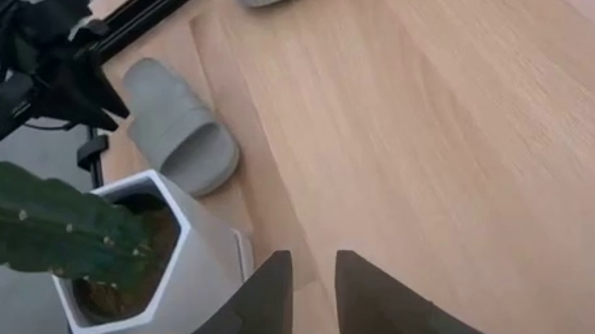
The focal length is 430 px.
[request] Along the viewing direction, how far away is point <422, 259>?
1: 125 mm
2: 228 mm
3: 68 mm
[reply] 2
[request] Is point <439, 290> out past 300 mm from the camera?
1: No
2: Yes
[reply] 1
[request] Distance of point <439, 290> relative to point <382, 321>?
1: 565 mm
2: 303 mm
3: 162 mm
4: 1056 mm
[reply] 3
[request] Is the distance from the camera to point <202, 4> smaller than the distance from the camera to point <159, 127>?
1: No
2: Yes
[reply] 1
